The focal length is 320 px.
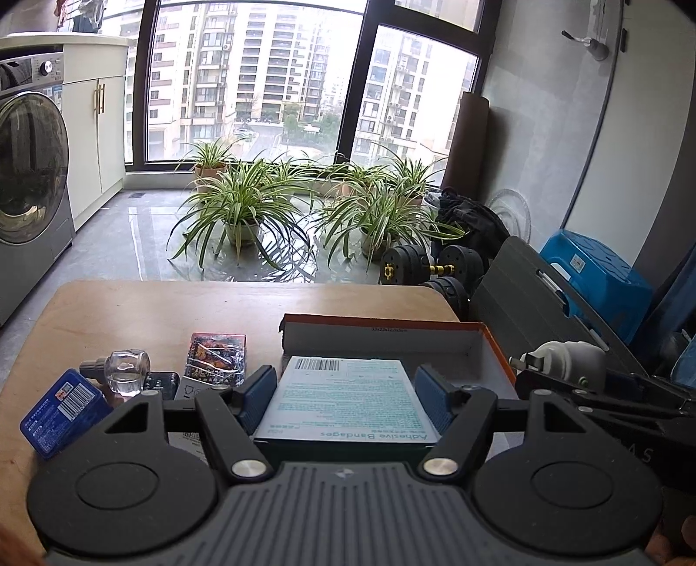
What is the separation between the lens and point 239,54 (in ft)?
4.141

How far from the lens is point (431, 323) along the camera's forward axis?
33.8 cm

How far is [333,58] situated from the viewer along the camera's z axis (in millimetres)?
1367

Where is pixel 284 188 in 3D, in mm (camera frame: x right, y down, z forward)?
(-218, -381, 1080)

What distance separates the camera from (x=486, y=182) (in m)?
1.548

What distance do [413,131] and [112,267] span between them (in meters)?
1.660

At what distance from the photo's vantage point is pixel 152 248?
1.090 metres

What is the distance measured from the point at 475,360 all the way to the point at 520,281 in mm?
520

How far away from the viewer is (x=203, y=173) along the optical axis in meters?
1.318

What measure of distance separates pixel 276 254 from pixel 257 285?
78.8 cm

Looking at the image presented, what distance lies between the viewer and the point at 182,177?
1522 millimetres

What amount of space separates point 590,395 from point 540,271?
2.298 ft

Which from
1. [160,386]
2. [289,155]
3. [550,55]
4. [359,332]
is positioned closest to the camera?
[160,386]

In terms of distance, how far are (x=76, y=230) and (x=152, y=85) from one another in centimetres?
89.9

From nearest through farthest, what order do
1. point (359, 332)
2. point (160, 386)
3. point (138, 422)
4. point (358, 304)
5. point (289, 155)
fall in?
point (138, 422) → point (160, 386) → point (359, 332) → point (358, 304) → point (289, 155)

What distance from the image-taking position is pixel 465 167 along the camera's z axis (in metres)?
1.501

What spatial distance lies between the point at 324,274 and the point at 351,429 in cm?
106.0

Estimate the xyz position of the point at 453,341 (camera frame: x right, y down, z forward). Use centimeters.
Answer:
(12.0, 5.0, 35.2)

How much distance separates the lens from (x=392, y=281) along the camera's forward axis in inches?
41.71

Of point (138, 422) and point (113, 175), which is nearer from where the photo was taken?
point (138, 422)

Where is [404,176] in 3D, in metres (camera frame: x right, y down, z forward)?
(0.290, -0.610, 1.538)

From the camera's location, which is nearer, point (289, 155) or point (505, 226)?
point (505, 226)

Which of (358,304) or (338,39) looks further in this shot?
(338,39)
